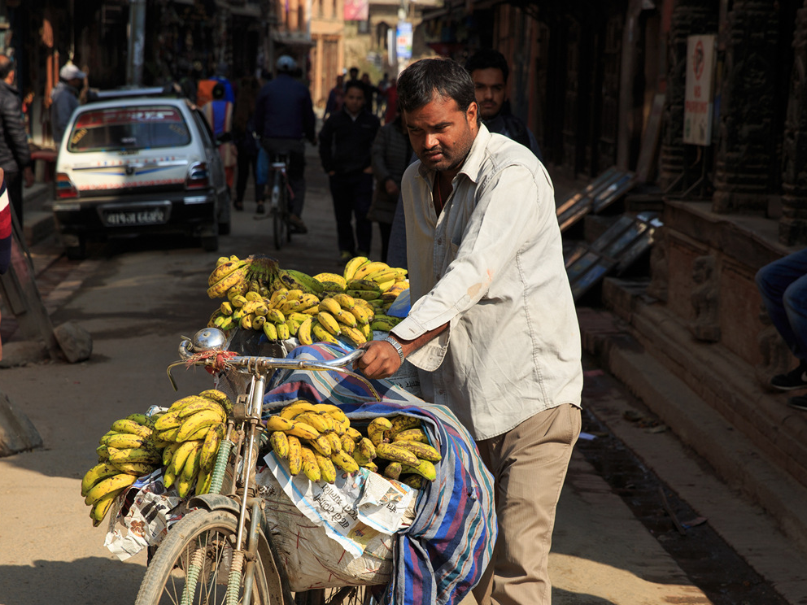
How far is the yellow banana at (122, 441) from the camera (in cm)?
334.0
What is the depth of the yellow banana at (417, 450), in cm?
317.6
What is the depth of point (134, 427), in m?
3.396
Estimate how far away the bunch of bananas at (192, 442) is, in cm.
320.7
